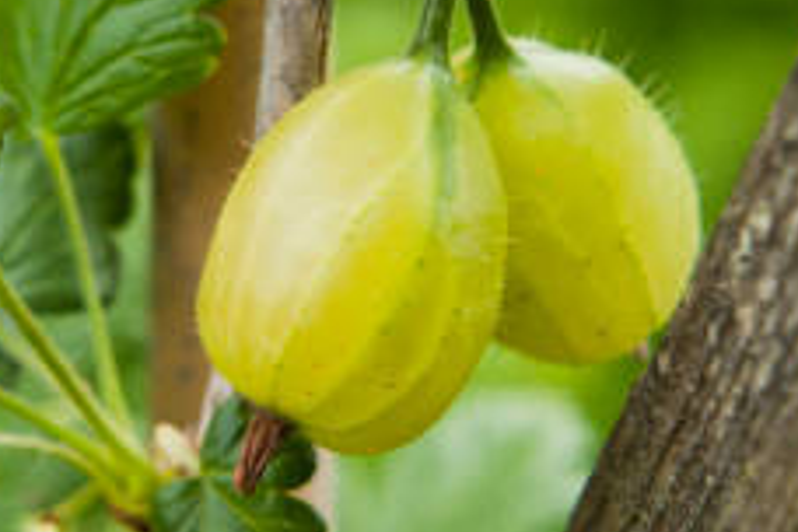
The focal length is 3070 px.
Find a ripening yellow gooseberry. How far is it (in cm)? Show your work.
Location: (358, 257)
Endpoints: (309, 435), (418, 50)
Size in pixels = √((418 − 309)² + (435 − 50)²) = 400 px
Physical size ≈ 2.2 cm
Depth = focal length × physical size ÷ size in pixels = 3070 × 2.2 ÷ 400 = 16.9 cm
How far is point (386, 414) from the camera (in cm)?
17.7
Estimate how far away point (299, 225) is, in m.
0.171
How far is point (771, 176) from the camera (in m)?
0.162
